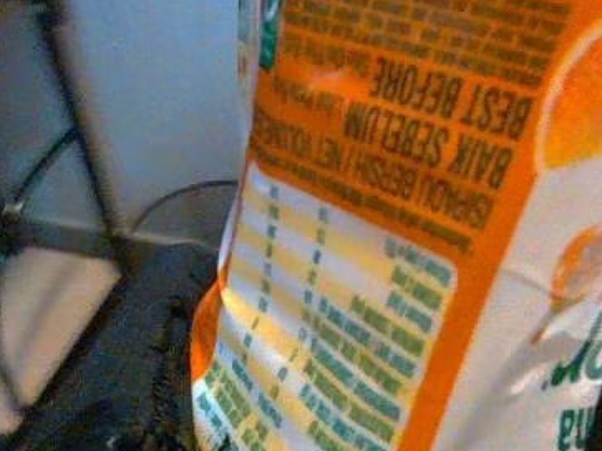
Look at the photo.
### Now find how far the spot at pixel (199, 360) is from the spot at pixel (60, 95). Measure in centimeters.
88.3 centimeters

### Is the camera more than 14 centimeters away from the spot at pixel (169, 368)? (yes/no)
no

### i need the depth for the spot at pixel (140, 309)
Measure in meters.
0.073 meters

